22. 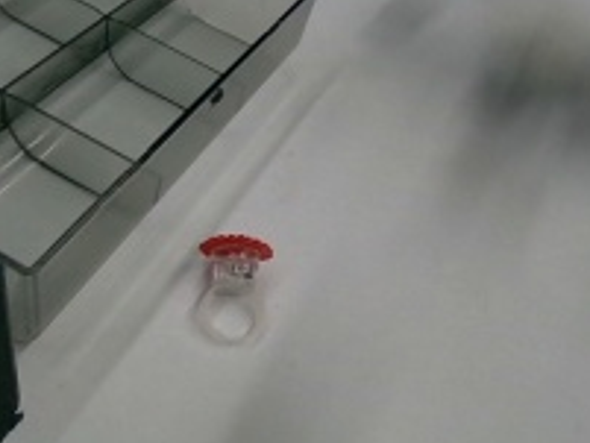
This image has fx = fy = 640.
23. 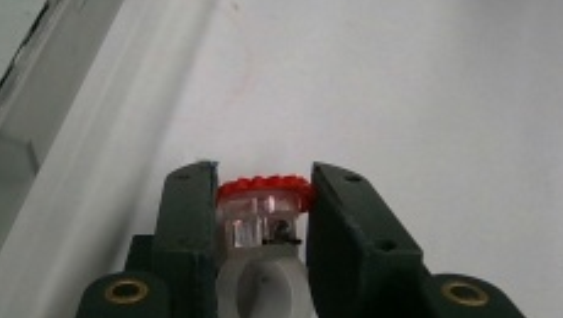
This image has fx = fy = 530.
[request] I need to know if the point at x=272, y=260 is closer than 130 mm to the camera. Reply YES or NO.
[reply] YES
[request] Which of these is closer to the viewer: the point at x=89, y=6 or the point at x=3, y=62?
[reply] the point at x=89, y=6
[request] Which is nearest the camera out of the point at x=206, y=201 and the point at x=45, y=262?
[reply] the point at x=206, y=201
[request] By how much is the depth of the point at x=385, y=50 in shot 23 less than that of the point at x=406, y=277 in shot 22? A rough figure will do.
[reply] 87 mm
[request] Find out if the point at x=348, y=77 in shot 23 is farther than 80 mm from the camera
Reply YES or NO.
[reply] YES
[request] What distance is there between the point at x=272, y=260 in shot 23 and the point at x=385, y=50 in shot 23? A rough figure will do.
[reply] roughly 87 mm
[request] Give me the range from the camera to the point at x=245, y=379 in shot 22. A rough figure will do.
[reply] roughly 197 mm
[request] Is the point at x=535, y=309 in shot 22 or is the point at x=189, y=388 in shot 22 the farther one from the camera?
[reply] the point at x=535, y=309 in shot 22
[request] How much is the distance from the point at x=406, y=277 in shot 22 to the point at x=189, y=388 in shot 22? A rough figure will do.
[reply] roughly 95 mm
